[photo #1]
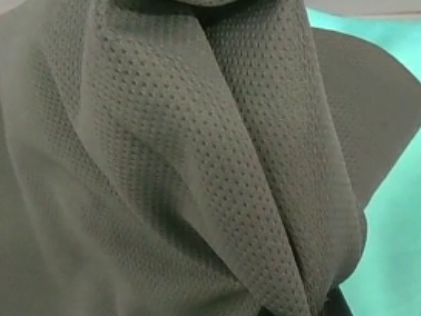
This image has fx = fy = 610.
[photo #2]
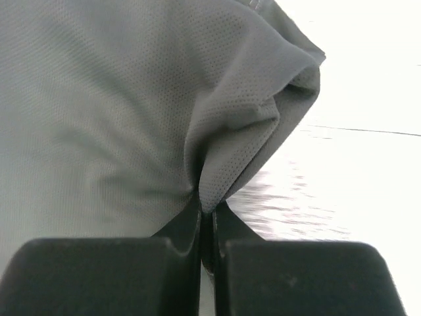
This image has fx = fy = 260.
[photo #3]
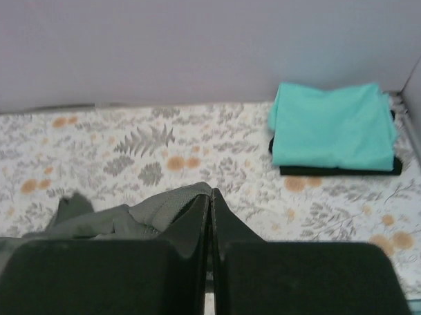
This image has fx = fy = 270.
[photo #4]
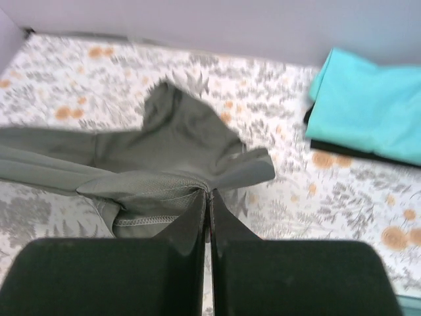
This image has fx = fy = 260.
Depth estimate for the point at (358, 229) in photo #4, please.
45.5 cm
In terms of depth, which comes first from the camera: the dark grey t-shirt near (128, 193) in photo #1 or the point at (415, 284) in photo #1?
the dark grey t-shirt near (128, 193) in photo #1
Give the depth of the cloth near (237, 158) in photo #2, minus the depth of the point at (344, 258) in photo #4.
8.1 cm
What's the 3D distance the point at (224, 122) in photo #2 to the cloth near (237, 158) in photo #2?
1.7 cm
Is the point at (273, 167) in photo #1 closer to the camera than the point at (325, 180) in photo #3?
yes
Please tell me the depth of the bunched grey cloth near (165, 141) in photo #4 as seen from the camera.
52.1 cm
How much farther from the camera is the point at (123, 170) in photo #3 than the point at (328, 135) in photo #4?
13.4 cm
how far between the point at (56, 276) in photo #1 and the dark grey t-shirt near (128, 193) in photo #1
4.5 cm
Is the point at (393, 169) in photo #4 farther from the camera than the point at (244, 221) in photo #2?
yes
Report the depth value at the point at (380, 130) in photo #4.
46.9 cm
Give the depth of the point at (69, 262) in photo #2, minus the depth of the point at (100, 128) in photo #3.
-68.8 cm
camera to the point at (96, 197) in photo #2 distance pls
15.5 cm
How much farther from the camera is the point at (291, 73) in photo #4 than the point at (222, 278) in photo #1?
47.9 cm
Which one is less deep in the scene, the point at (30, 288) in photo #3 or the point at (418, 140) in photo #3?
the point at (30, 288) in photo #3
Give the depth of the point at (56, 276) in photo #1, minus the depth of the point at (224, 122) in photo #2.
4.9 cm
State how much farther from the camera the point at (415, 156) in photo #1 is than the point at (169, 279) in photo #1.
12.9 cm
